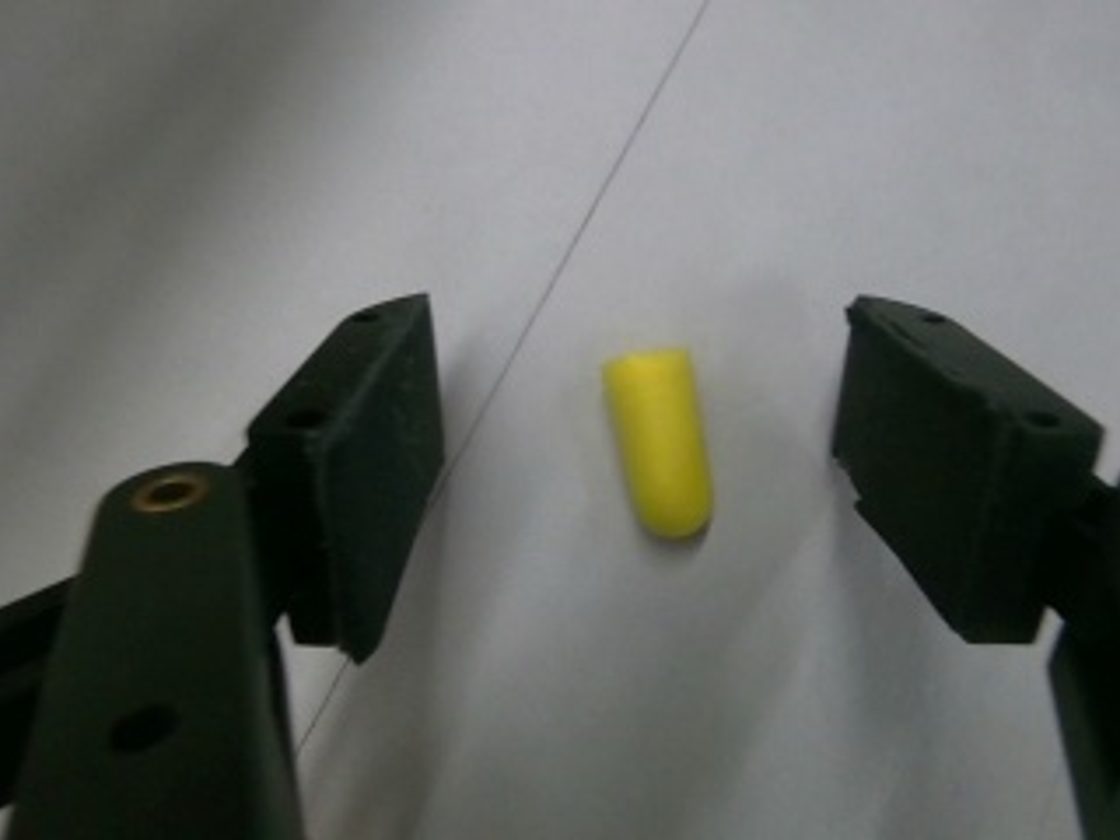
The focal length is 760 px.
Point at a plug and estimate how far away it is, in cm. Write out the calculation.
Pixel: (659, 442)
Opposite edges: (643, 352), (679, 544)
Size in the image = √((679 - 643)² + (544 - 352)²) = 195 px
Actual size ≈ 2.6 cm
Distance = focal length × actual size / size in the image = 760 × 2.6 / 195 = 10.1 cm
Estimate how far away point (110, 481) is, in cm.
10.5
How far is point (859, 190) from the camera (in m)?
0.120
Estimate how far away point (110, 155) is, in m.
0.116
